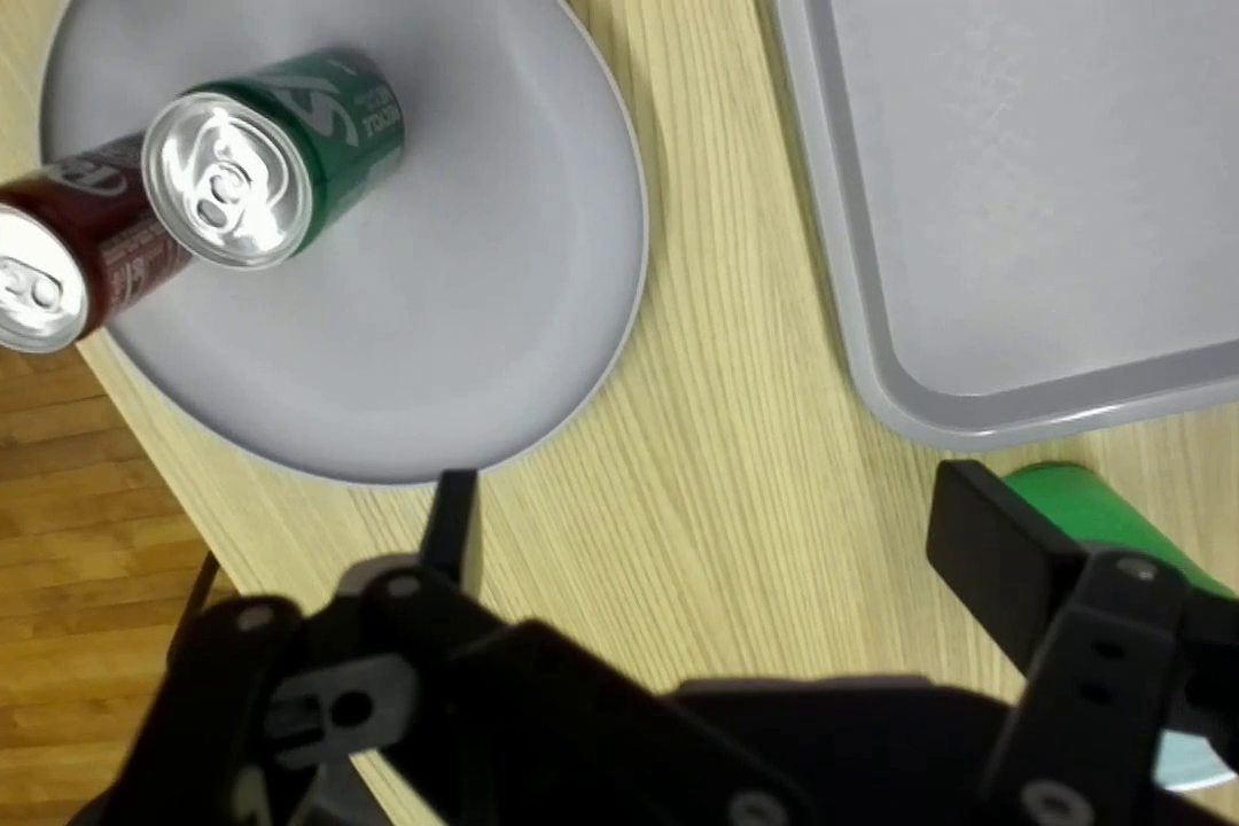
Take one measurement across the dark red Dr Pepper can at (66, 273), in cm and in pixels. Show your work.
Actual size ~ 5.6 cm
Edges: (27, 176), (91, 332)
Apparent size = sqrt((91 - 27)**2 + (332 - 176)**2) = 169 px
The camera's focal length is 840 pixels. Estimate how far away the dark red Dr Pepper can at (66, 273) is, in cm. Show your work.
Depth = focal length * actual size / apparent size = 840 * 5.6 / 169 = 27.8 cm
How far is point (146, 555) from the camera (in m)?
1.492
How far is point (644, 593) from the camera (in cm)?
45.8
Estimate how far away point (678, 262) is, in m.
0.366
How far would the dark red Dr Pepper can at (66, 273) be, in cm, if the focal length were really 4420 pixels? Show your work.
Depth = focal length * actual size / apparent size = 4420 * 5.6 / 169 = 146.5 cm
